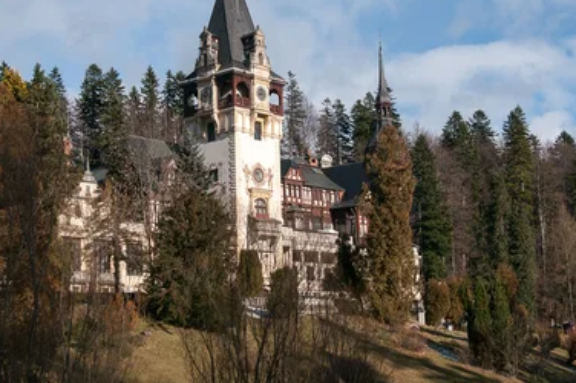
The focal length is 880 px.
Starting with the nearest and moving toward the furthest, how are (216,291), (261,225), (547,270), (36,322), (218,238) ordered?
(36,322), (216,291), (218,238), (261,225), (547,270)

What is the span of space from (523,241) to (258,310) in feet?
154

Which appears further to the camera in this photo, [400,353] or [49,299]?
[400,353]

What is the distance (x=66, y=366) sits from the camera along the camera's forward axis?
36.9 ft

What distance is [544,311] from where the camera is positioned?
224 feet

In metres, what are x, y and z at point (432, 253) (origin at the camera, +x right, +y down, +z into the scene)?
(10.03, 4.29, 61.49)

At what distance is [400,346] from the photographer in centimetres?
3761

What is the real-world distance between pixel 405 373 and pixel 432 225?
30.4 m

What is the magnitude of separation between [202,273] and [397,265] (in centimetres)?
1422

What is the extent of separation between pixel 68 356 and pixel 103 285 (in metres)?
4.04

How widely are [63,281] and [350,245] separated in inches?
1246

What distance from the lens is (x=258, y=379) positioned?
1254cm

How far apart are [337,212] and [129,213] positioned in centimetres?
3441

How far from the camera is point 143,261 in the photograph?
130ft

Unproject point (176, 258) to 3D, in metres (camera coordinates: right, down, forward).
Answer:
(-4.37, 2.62, 34.49)

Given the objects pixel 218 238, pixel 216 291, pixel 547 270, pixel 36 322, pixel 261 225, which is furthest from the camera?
pixel 547 270

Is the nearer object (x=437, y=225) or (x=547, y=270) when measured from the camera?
(x=437, y=225)

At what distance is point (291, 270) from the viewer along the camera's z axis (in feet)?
48.5

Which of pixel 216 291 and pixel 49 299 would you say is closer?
pixel 49 299

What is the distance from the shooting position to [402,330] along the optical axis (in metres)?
38.5

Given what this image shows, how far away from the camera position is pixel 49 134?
1295 inches

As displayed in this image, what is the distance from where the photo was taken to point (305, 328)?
47.1 ft

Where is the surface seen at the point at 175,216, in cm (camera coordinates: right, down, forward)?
(-456, 102, 3544)
